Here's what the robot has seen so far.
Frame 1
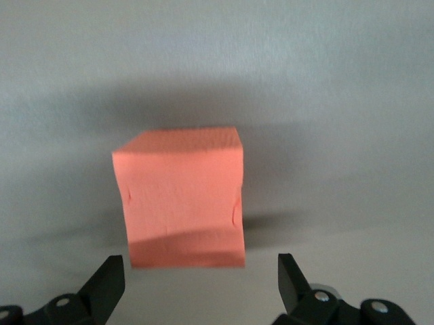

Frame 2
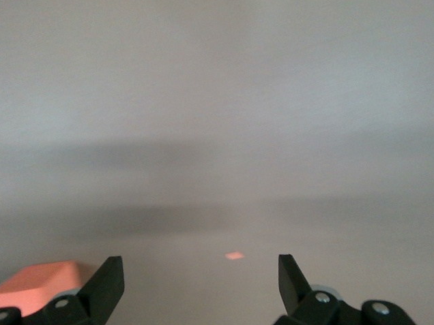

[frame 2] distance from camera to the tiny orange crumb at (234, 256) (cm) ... 32.5
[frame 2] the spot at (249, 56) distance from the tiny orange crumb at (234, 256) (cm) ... 23.6
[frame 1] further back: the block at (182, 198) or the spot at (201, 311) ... spot at (201, 311)
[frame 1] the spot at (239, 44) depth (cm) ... 15.5
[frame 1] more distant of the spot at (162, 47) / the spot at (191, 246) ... spot at (162, 47)
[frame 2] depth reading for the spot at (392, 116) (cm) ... 29.7
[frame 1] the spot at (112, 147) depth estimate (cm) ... 17.4
